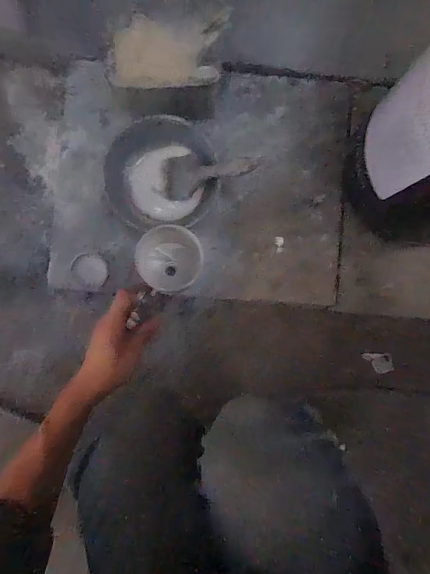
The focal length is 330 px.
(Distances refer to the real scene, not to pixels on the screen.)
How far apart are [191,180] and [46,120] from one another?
1.052 ft

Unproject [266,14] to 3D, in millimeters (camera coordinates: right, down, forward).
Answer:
(91, -480, 589)

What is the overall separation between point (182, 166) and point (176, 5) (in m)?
0.303

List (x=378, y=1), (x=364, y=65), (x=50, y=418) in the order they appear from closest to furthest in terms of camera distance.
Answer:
1. (x=50, y=418)
2. (x=378, y=1)
3. (x=364, y=65)

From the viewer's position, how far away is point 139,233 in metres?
0.546

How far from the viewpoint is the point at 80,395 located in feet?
1.252

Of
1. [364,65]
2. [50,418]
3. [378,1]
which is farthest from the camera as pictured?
[364,65]

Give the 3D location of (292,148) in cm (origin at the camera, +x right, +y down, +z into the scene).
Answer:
(13.6, -24.1, 58.3)

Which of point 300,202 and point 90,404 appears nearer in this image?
point 90,404

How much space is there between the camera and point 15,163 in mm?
619

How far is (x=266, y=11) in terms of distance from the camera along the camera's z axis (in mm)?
587

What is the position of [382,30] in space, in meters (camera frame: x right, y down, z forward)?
(0.269, -0.411, 0.535)

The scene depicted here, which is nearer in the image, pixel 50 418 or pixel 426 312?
pixel 50 418

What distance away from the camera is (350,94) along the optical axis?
0.580 metres

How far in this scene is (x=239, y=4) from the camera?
583mm

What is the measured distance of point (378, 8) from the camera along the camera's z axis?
1.709 feet

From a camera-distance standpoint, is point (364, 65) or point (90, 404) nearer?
point (90, 404)

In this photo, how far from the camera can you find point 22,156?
62.3 centimetres

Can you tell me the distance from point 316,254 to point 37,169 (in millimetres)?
548

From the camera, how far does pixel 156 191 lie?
0.536 meters

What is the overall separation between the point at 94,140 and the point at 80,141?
0.026 m

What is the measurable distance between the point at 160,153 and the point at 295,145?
0.236 meters

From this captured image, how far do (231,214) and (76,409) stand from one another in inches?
15.04
